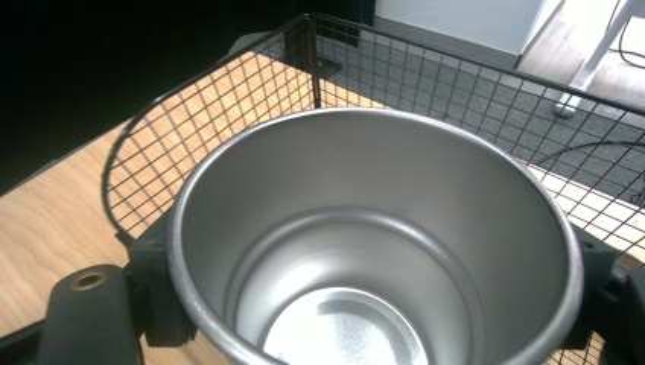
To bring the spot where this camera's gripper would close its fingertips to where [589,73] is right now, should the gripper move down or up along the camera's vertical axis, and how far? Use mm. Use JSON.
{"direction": "up", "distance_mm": 451}

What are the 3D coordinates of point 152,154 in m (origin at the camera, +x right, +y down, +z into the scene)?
(-0.207, -0.034, 0.404)

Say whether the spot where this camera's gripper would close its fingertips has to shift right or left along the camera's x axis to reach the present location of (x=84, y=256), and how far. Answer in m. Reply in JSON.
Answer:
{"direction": "left", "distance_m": 0.239}

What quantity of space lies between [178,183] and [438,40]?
164.2 cm

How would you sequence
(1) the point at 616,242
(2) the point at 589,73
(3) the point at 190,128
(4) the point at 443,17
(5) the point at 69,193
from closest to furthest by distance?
(1) the point at 616,242
(5) the point at 69,193
(3) the point at 190,128
(2) the point at 589,73
(4) the point at 443,17

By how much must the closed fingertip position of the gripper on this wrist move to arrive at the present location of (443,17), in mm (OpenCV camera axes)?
(569, -790, 1452)

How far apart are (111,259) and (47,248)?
73 millimetres

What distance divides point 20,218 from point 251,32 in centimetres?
136.9

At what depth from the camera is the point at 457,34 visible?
1585 mm

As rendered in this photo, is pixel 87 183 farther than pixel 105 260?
Yes

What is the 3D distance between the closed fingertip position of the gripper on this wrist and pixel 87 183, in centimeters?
38.7

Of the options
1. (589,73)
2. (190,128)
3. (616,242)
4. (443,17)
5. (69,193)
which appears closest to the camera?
(616,242)

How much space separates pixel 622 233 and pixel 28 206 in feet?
1.98

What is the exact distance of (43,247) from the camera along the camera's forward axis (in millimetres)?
328

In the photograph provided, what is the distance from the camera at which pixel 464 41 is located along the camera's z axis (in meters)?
1.59

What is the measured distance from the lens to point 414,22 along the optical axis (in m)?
1.65

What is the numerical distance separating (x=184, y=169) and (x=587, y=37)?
208.5cm

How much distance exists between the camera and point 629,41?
5.379 ft

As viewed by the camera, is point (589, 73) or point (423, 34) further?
point (423, 34)

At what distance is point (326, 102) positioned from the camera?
44.3 centimetres

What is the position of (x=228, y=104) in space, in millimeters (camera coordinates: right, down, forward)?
(-131, -110, 464)

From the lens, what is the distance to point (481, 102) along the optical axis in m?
1.33

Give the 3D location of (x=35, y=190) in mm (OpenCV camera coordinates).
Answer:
(-329, 10, 378)

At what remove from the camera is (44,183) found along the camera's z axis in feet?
1.26

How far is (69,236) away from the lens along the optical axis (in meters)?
0.33

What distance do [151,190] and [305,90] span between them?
0.24 metres
